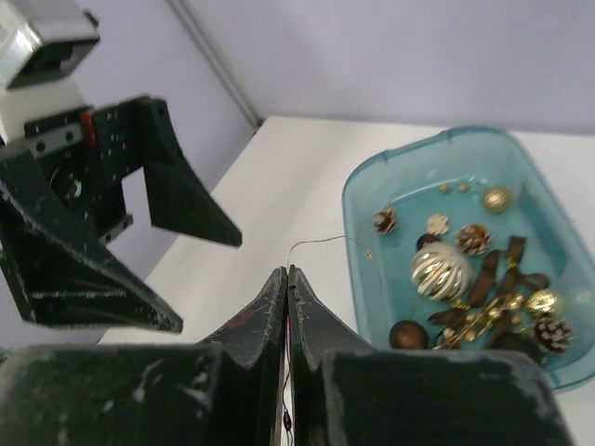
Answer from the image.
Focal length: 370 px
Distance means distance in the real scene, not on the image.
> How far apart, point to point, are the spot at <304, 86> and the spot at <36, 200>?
The segment joining the spot at <304, 86> and the spot at <36, 200> has a length of 27.6 in.
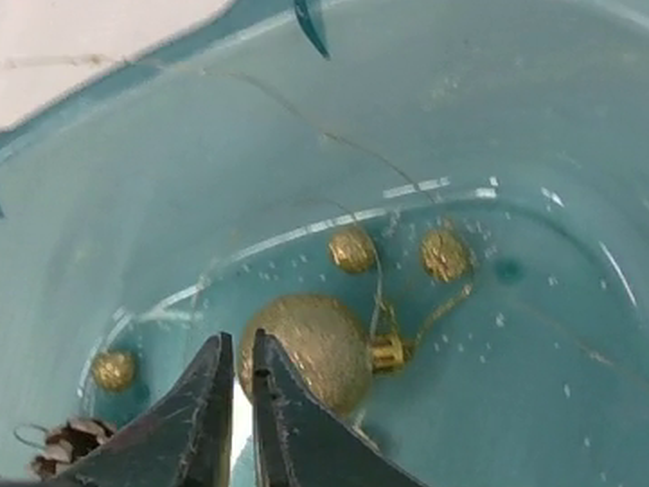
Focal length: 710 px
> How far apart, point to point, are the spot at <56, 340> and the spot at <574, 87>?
The segment joining the spot at <56, 340> and the spot at <574, 87> has a length of 6.7 in.
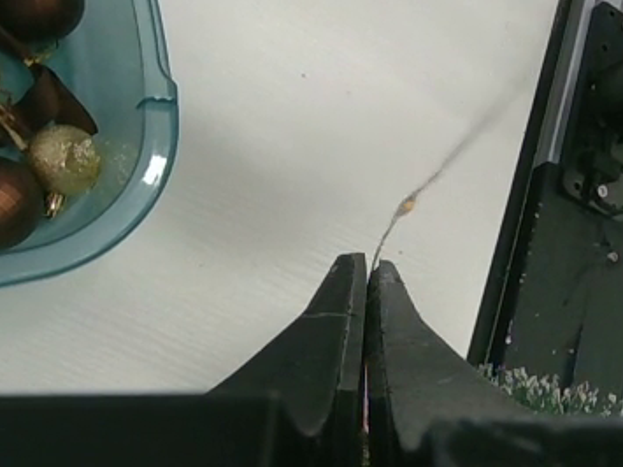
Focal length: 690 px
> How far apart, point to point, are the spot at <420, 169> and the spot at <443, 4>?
The segment joining the spot at <420, 169> and the spot at <443, 4> has a length of 5.6 in.
